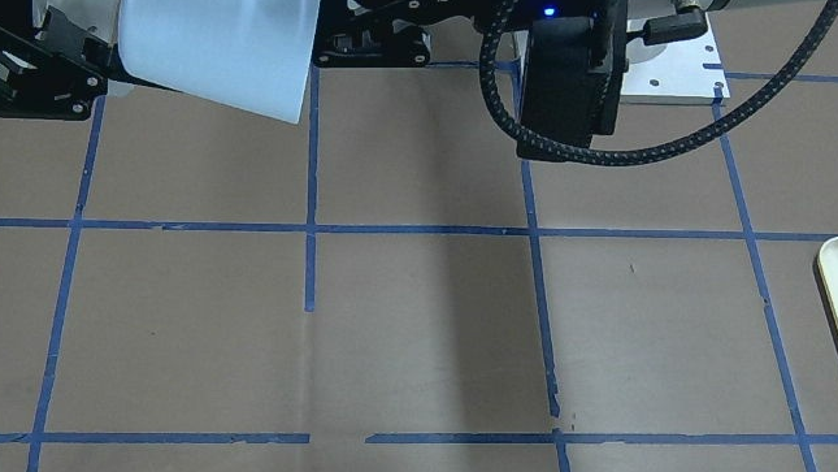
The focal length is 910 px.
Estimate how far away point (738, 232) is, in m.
0.991
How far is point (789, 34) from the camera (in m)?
1.150
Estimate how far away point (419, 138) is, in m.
1.038
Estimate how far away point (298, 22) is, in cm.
39.8
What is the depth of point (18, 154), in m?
0.997
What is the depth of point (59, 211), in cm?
96.8
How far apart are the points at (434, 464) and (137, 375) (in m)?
0.299
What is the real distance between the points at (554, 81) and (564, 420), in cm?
57.7
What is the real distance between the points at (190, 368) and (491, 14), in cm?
58.2
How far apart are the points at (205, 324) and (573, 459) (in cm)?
38.3
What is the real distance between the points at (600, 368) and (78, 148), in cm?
61.2
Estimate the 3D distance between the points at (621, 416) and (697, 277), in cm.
19.1
